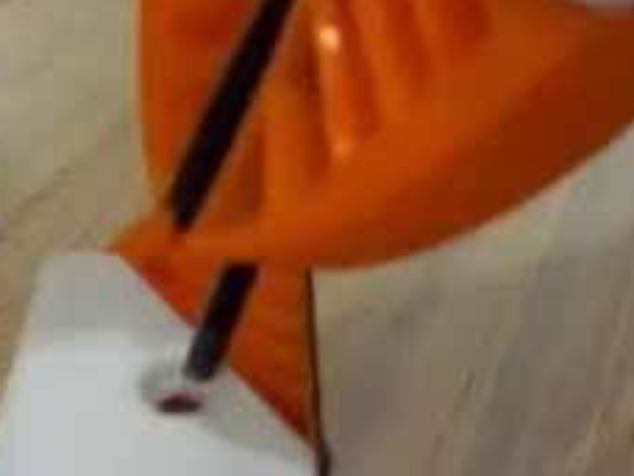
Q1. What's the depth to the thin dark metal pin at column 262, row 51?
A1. Depth: 5.3 inches.

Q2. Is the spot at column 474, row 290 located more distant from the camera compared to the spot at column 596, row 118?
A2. yes

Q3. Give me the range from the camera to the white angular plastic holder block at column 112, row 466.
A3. Depth: 4.1 inches.

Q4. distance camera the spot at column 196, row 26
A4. I'd estimate 5.8 inches.

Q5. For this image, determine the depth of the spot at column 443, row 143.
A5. I'd say 4.3 inches.

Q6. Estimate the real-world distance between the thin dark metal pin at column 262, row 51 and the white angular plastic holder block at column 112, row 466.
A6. My estimate is 2.3 inches.

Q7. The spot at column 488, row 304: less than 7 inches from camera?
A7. no

